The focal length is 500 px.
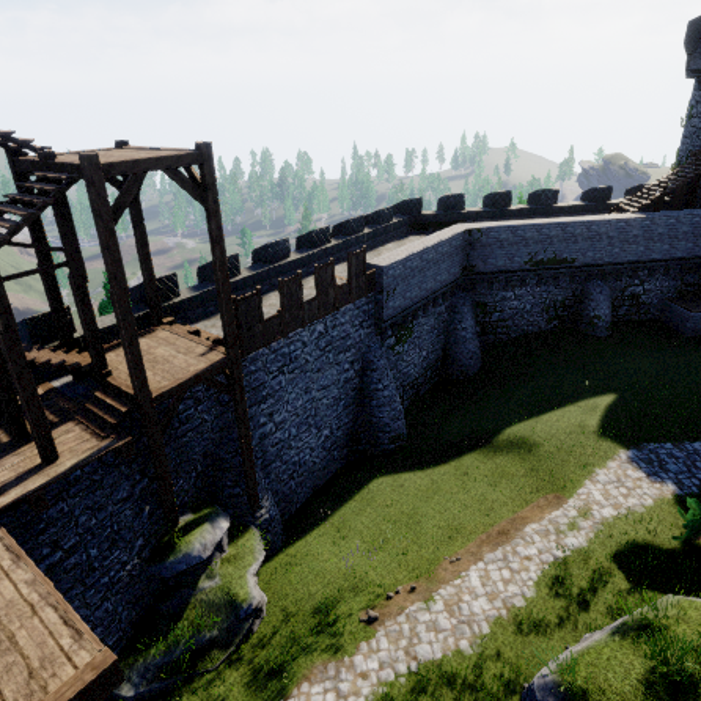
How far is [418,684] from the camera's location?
1269 cm

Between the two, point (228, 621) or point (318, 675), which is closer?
point (318, 675)

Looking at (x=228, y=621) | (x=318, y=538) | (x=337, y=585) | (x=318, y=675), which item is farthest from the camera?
(x=318, y=538)

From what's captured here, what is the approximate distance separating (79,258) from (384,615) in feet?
41.6

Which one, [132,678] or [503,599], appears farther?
[503,599]

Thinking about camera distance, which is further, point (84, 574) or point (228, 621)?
point (228, 621)

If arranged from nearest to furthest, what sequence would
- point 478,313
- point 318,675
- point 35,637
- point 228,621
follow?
point 35,637 < point 318,675 < point 228,621 < point 478,313

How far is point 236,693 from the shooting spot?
13.4 meters

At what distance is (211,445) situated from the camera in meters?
16.9

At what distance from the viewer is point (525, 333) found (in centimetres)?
3106

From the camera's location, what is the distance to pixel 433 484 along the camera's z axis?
21723 mm

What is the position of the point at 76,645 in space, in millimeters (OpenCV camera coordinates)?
(-4216, 4506, 7836)

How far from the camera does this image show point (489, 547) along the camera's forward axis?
16624 mm

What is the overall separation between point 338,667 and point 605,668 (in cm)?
701

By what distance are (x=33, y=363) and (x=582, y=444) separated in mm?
20066

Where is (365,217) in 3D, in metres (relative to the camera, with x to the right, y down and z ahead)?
(0.83, -7.65, 28.52)

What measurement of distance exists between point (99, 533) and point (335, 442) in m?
11.6

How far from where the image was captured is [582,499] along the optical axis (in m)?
18.3

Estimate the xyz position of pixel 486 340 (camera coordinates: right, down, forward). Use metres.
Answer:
(8.30, -0.68, 30.96)

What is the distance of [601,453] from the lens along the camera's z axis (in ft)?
67.8

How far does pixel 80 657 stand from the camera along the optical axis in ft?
25.1

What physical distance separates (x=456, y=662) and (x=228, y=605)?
6.45 meters

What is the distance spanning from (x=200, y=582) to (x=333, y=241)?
16531 mm
